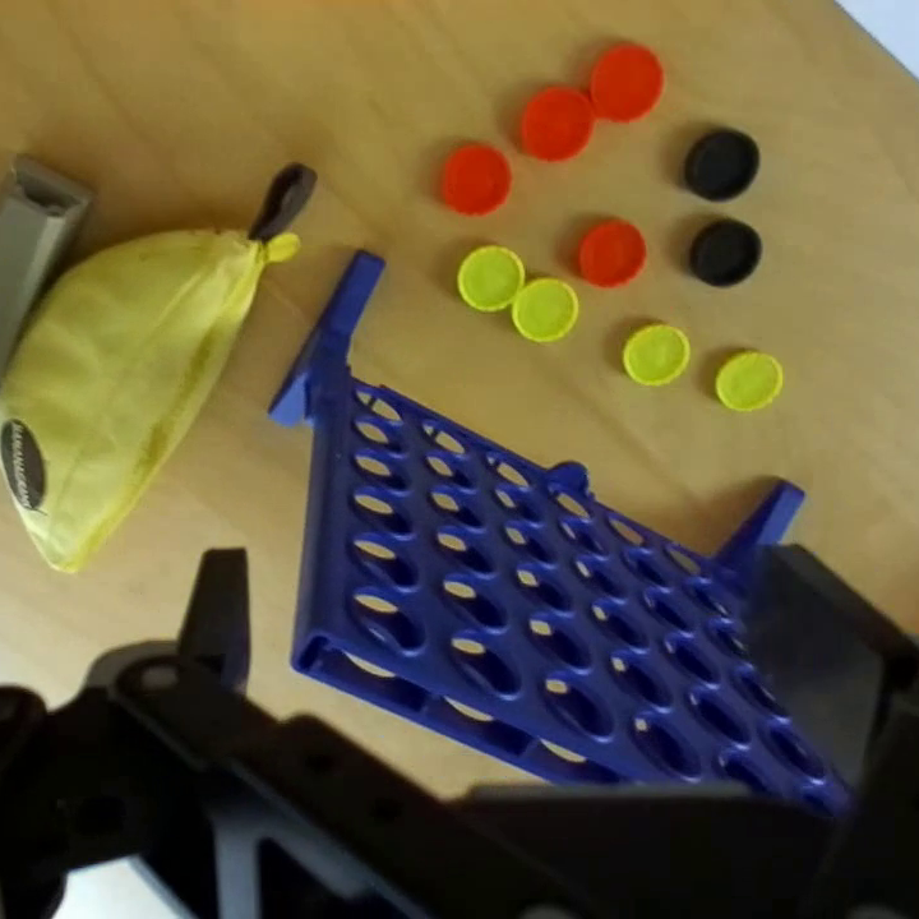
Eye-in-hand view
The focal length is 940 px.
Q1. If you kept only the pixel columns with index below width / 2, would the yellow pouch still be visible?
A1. yes

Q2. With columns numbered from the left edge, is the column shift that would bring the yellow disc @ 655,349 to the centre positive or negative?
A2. negative

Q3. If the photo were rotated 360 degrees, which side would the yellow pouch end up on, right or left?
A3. left

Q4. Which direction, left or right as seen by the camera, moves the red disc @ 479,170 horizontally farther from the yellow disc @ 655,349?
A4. left

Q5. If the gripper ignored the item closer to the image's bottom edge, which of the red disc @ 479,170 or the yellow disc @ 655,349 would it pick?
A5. the red disc

